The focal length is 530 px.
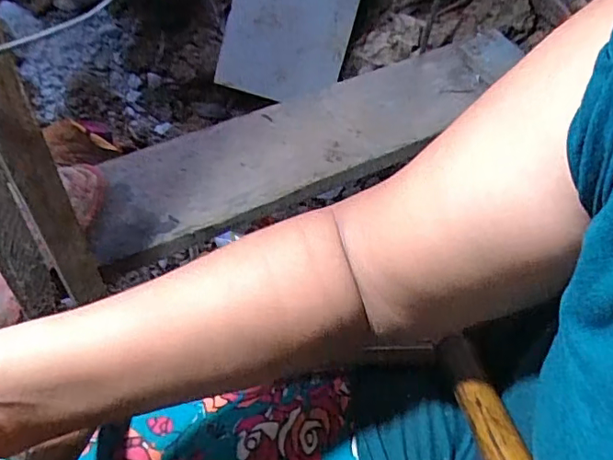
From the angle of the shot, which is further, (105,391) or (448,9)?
(448,9)

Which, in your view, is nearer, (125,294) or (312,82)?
(125,294)

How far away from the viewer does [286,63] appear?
1.166m

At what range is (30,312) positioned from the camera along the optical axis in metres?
0.662

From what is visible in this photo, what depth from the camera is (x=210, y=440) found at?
39.0 centimetres

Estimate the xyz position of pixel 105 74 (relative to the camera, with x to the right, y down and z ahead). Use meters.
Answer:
(-0.449, -0.346, 1.183)

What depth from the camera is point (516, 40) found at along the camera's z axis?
1088 mm

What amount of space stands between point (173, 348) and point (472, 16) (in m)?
1.142

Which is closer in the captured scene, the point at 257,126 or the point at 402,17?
the point at 257,126

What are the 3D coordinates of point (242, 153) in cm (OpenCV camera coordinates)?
(-10.6, -12.6, 87.2)

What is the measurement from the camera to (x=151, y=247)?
76.1cm

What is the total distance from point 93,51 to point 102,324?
3.625ft

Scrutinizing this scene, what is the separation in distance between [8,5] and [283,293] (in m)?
1.263

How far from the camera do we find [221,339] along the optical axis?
28.9cm

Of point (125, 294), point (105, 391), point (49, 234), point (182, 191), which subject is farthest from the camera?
point (182, 191)

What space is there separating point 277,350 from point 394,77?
2.838 feet

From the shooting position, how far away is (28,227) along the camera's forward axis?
57.9 cm

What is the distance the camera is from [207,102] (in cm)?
123.0

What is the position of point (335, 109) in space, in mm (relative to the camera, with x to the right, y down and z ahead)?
(53, -217, 952)

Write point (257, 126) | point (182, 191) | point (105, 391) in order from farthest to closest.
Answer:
1. point (257, 126)
2. point (182, 191)
3. point (105, 391)

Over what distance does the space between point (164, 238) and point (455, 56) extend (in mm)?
680

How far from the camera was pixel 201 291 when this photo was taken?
29.9cm

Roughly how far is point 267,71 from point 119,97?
33.5 centimetres
